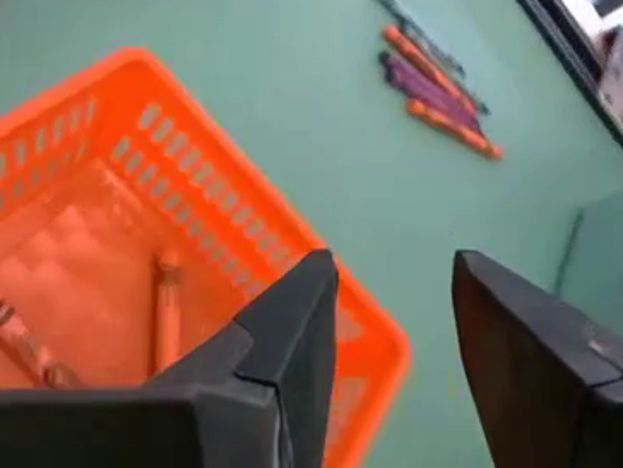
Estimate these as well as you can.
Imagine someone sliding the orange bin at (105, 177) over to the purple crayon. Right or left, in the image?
right

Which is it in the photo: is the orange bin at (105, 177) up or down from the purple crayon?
down

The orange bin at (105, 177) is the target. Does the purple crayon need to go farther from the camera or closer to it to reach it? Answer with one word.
closer

